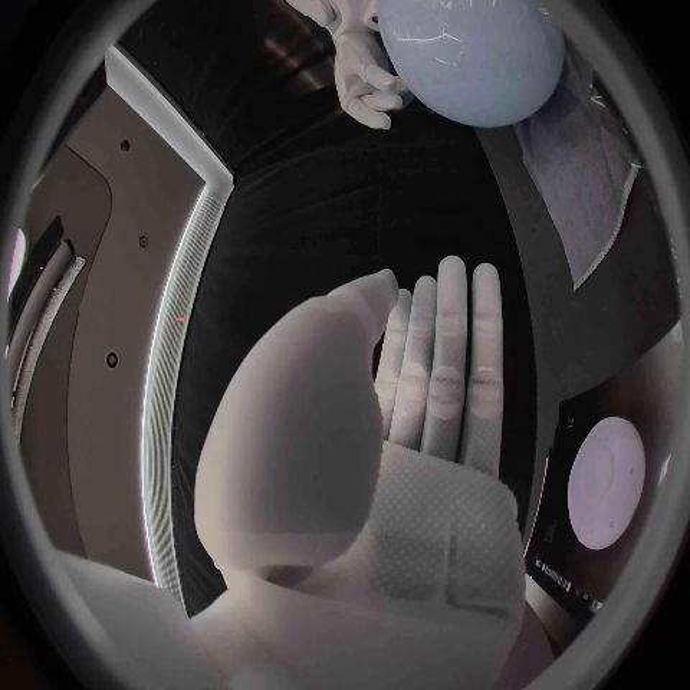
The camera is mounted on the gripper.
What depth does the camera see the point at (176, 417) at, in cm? 91.0 cm
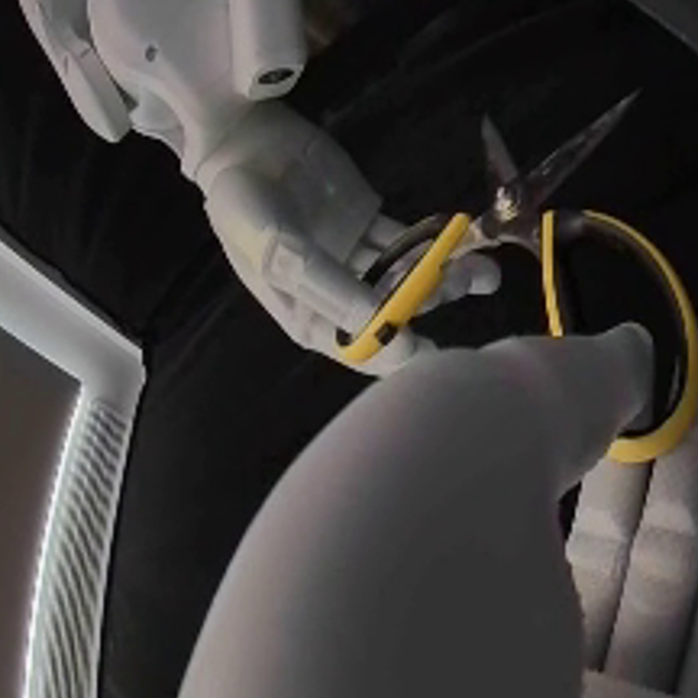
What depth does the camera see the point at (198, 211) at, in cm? 138.0 cm
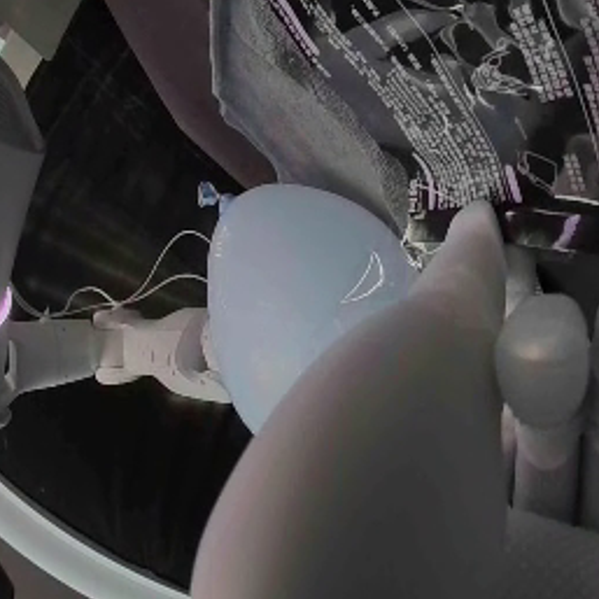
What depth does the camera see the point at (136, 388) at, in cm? 125.2 cm
